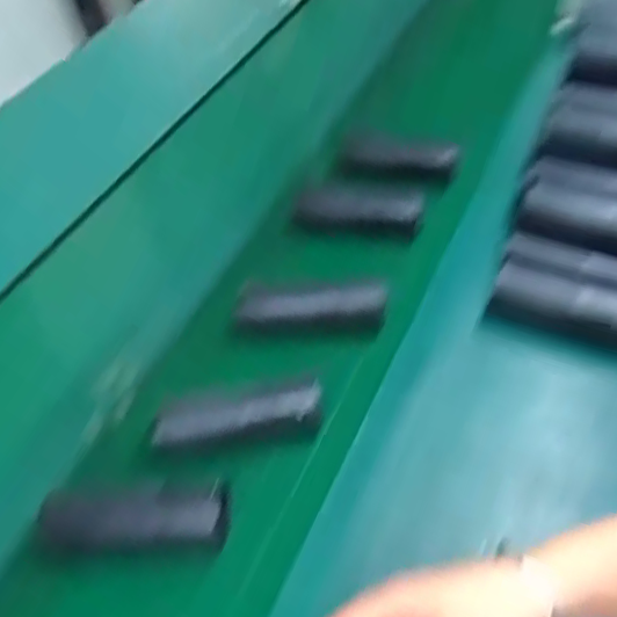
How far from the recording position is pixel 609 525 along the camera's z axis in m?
0.356

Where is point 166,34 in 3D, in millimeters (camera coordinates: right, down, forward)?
(-362, -699, 1657)

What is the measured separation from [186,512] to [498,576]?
1.008ft

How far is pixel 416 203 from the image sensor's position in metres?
0.889

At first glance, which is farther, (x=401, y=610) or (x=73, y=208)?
(x=73, y=208)

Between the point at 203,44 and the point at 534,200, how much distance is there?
1203mm

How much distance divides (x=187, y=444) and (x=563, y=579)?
40.4 cm

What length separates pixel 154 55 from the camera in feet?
5.558

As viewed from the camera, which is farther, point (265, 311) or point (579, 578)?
point (265, 311)

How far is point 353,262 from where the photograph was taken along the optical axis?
2.982 ft

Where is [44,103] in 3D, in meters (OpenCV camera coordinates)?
(-0.716, -0.555, 1.764)

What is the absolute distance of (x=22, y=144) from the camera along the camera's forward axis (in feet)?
5.848

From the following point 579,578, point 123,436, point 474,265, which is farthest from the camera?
point 474,265

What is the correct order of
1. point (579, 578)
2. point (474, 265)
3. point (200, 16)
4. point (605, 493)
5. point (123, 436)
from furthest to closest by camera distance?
point (200, 16)
point (474, 265)
point (123, 436)
point (605, 493)
point (579, 578)

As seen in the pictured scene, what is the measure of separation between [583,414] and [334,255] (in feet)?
1.323

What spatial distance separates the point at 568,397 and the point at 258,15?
1.279 metres

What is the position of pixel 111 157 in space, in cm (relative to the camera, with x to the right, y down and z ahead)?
(-56.2, -43.2, 185.8)

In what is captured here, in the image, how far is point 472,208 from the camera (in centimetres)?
87.2

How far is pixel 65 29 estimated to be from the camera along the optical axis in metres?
2.199

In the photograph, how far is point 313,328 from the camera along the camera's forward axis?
711 mm

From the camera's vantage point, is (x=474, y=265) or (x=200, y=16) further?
(x=200, y=16)

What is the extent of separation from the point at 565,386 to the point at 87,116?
5.074 feet

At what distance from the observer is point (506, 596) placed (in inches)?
13.55
